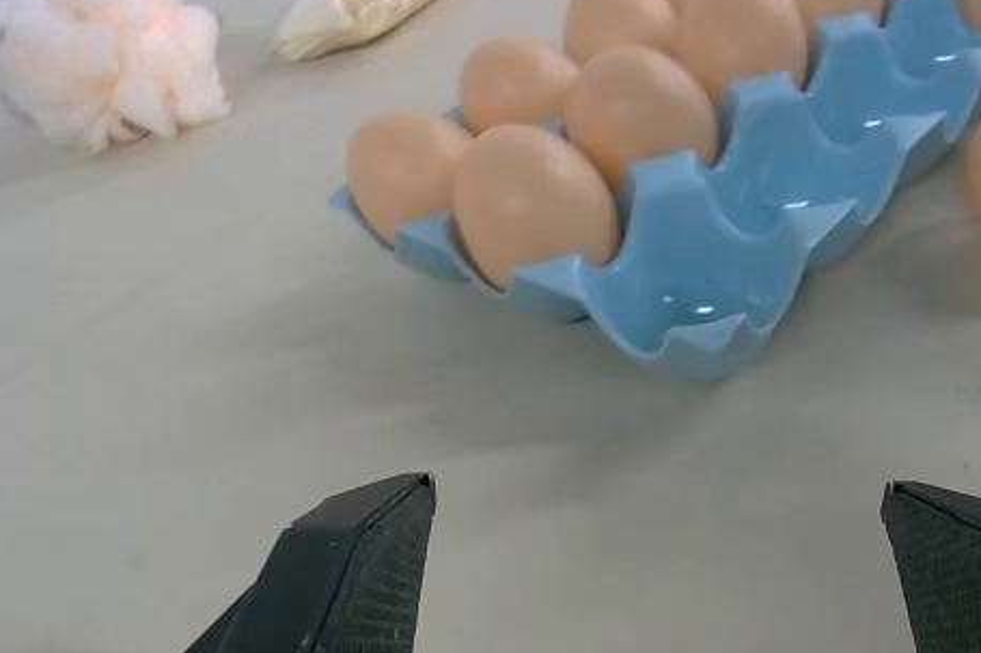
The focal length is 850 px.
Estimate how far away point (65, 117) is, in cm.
40.9
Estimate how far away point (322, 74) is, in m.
0.465
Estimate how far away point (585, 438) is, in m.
0.217
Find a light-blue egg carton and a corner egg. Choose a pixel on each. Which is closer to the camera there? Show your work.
Light-blue egg carton: pixel (723, 240), depth ≈ 21.4 cm
Corner egg: pixel (742, 29), depth ≈ 24.8 cm
Depths: 21.4 < 24.8
Closer to the camera: light-blue egg carton
